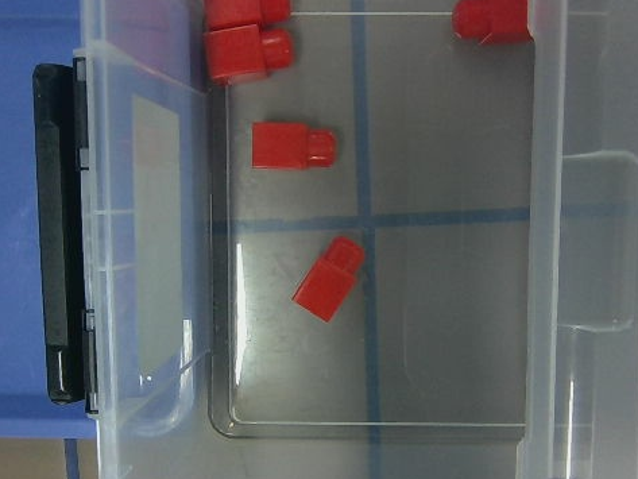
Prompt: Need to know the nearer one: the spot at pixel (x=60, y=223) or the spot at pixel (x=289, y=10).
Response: spot at pixel (x=60, y=223)

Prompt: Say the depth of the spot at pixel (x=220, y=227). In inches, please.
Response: 18.3

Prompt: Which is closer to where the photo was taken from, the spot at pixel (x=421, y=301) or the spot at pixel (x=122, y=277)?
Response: spot at pixel (x=122, y=277)

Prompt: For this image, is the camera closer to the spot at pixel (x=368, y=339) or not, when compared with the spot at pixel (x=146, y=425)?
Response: no

